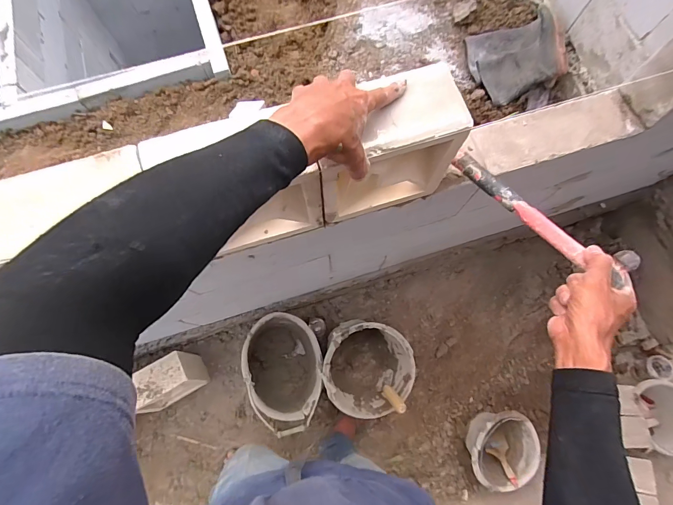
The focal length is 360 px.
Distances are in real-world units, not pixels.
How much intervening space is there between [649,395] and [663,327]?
0.260 m

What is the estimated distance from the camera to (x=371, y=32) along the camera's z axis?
1.440m

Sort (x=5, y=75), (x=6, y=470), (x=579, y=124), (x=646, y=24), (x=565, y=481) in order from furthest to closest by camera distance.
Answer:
(x=5, y=75) > (x=646, y=24) > (x=579, y=124) > (x=565, y=481) > (x=6, y=470)

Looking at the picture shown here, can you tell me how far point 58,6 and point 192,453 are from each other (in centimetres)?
230.3

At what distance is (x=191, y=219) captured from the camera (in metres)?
0.249

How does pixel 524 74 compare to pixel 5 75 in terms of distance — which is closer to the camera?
pixel 524 74

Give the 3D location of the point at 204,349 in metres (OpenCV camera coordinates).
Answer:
(-0.458, 0.334, 1.262)

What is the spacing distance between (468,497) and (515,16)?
1.759 m

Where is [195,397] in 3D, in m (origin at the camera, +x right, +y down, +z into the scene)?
(-0.480, 0.494, 1.241)

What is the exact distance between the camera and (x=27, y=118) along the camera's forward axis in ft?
4.974

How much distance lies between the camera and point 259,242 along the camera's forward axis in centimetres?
59.9

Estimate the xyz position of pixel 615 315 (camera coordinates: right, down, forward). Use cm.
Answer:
(32.3, 7.3, 42.1)

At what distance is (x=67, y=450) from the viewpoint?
0.482 ft

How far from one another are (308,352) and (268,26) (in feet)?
4.609

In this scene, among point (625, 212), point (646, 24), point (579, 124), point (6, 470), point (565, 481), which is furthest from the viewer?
point (625, 212)

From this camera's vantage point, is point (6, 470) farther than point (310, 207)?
No

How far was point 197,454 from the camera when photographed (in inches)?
48.30

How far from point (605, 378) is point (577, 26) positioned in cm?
131.4

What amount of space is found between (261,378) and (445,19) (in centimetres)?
147.8

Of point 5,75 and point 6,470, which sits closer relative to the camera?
point 6,470

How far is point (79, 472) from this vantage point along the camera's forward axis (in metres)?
0.144

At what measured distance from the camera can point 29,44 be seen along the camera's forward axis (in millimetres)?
1615

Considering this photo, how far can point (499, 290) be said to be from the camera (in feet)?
4.491
